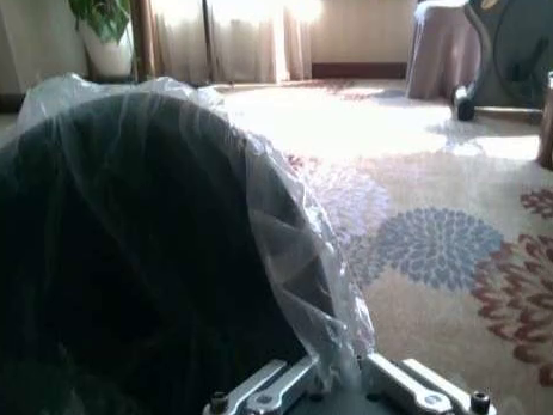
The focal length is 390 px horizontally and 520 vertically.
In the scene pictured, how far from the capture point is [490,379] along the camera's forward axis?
0.680 metres

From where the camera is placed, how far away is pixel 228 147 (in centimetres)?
19.6

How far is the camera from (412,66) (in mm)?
2447

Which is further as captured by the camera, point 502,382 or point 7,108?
point 7,108

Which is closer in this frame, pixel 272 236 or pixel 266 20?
pixel 272 236

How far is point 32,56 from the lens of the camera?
2.744 metres

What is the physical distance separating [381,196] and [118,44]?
6.889ft

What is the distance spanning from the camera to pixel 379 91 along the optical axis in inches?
101.91

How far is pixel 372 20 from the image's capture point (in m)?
2.895

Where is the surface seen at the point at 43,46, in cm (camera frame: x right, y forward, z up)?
(-155.1, 280.0, 80.9)

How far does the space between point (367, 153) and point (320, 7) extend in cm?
164.6

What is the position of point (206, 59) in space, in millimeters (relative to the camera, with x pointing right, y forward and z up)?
(-560, 3258, 897)

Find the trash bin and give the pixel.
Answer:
(109,288)

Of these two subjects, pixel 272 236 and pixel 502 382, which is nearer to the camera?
pixel 272 236

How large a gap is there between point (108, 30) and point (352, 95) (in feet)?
5.242

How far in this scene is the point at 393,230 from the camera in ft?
3.734

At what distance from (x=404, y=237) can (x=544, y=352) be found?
1.453ft

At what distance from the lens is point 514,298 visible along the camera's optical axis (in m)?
0.844
